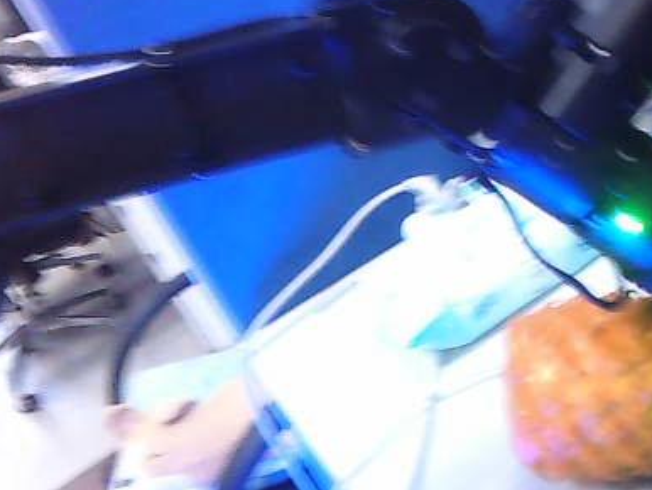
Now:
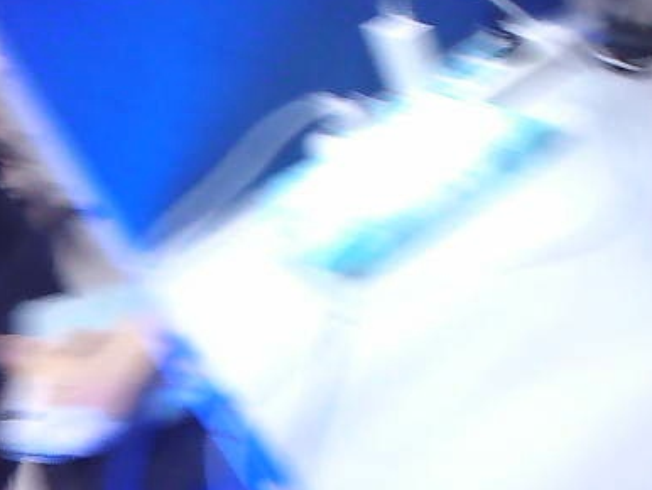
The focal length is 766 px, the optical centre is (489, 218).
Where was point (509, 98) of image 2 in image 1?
hidden
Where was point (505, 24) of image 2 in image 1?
hidden
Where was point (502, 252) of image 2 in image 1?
hidden
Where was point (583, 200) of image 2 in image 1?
out of view
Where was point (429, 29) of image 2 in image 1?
hidden
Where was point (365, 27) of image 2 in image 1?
hidden
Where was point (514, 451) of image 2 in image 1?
out of view
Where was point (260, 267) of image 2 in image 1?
[354, 343]
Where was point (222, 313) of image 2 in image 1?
[318, 388]
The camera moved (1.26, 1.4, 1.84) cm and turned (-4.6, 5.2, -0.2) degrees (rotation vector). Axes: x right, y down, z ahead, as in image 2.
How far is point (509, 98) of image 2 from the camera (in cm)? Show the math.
Same point in image 1: hidden, so can't triangulate
Depth by eye ~ 76.7 cm
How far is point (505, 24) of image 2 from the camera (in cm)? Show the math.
Same point in image 1: hidden, so can't triangulate
Depth by eye ~ 89.0 cm
